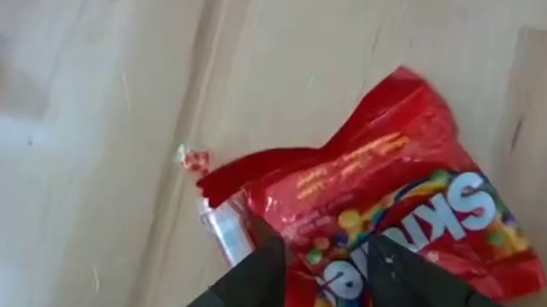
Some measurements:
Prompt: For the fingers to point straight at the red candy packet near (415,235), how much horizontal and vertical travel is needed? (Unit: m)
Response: Jog 0.022m right and 0.005m up.

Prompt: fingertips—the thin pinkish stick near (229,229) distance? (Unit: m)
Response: About 0.031m.

